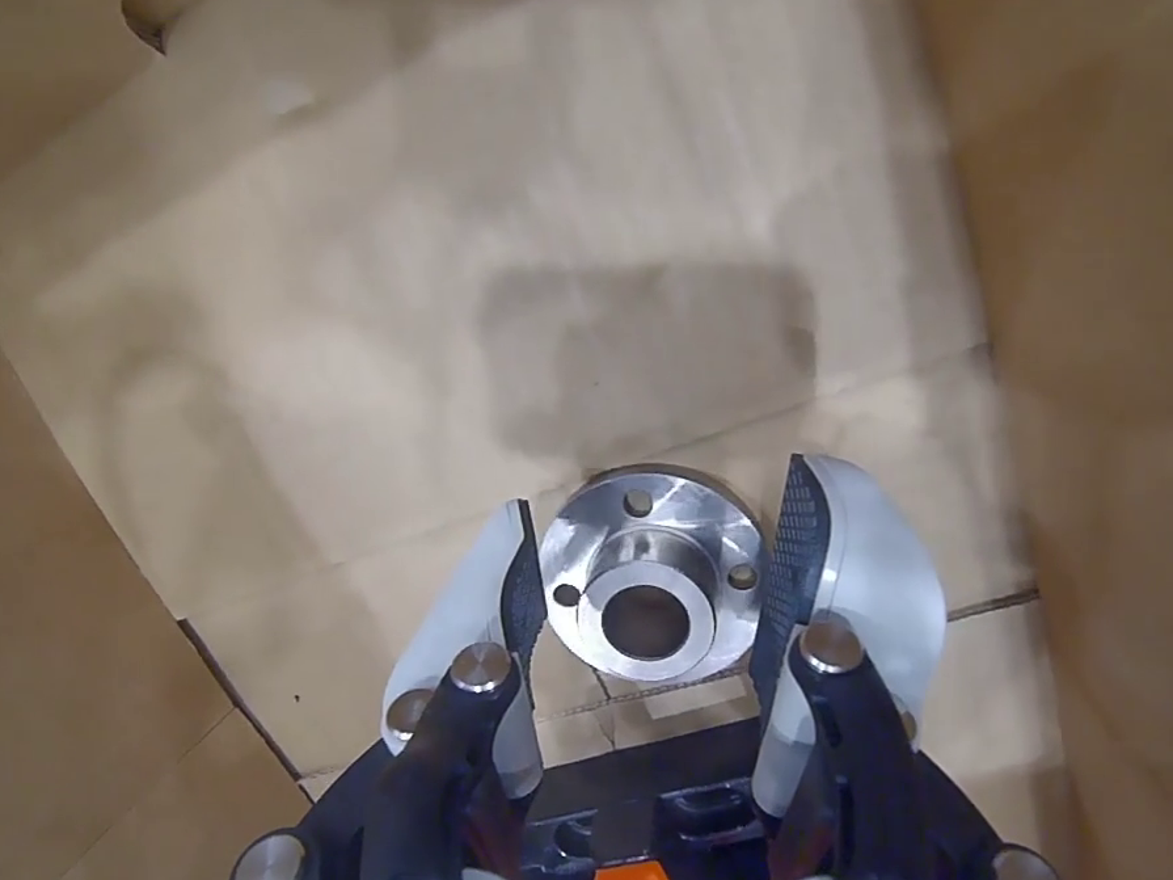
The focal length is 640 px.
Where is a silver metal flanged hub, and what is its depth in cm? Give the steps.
Pixel: (659, 581)
Opposite edges: (650, 466), (650, 682)
Size in pixels = 682 - 466 = 216 px
Actual size: about 4.7 cm
Distance = focal length * actual size / size in pixels = 640 * 4.7 / 216 = 13.9 cm
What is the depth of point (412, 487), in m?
0.16
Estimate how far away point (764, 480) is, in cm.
15.2
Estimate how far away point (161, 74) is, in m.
0.13
